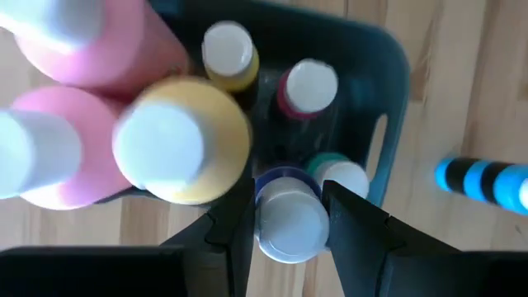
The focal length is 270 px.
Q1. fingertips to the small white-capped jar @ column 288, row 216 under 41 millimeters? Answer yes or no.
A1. yes

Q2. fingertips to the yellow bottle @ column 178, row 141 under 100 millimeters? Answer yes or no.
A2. yes

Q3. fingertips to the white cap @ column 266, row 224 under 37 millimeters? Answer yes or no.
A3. yes

